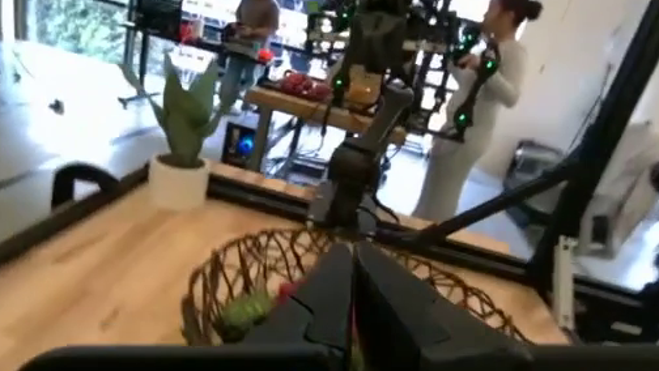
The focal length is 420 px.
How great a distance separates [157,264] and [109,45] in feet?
16.589

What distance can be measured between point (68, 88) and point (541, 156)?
17.332ft

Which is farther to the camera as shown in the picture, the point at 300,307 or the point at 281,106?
the point at 281,106

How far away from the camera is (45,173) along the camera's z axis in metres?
2.530

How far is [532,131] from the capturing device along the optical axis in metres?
4.977

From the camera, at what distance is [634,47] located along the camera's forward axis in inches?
24.64

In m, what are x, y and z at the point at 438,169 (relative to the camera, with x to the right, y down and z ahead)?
(0.607, -0.091, 2.400)

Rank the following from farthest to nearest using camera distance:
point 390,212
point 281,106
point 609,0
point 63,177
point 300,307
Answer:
1. point 609,0
2. point 281,106
3. point 390,212
4. point 63,177
5. point 300,307

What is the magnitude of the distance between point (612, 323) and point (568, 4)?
15.345ft

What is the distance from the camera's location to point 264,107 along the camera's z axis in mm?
2059

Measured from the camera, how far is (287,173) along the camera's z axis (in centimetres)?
306.3

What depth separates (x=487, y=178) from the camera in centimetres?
519.7

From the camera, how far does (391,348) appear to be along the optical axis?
74mm

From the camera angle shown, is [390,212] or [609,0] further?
[609,0]

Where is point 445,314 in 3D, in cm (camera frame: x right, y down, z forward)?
(1.8, 2.0, 6.8)

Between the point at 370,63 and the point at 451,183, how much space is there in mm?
2015

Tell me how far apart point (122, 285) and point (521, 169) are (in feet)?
17.408

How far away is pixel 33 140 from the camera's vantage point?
2918 millimetres

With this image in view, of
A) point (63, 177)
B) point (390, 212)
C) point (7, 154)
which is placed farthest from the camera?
point (7, 154)

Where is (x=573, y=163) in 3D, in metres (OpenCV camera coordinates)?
(0.392, -0.035, 0.696)

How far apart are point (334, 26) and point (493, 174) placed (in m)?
5.064

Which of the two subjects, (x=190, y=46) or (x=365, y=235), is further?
(x=190, y=46)

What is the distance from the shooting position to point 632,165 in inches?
85.84
